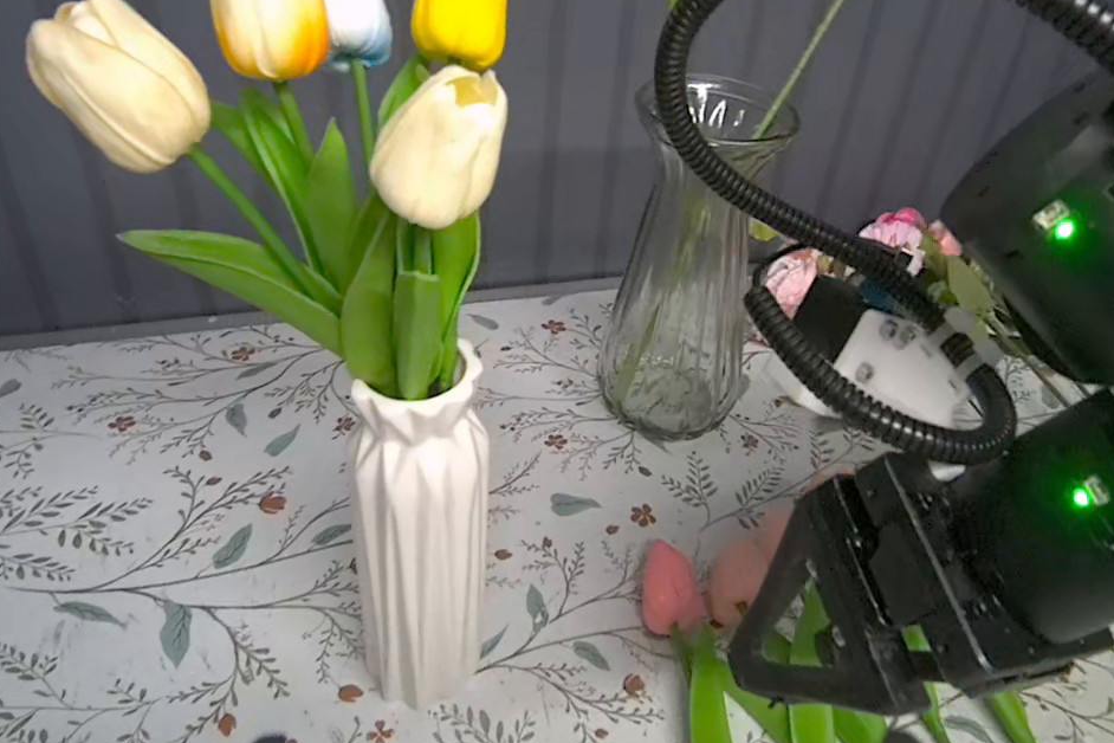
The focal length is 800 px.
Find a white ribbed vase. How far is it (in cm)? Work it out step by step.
Pixel: (416, 443)
Edge pixels: (354, 523), (485, 523)
Span in the image = 485 - 354 = 131 px
Real span ≈ 5.4 cm
Distance = focal length * real span / span in the image = 800 * 5.4 / 131 = 33.0 cm
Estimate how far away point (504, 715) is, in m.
0.396
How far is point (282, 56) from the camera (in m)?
0.232
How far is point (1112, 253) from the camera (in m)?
0.184
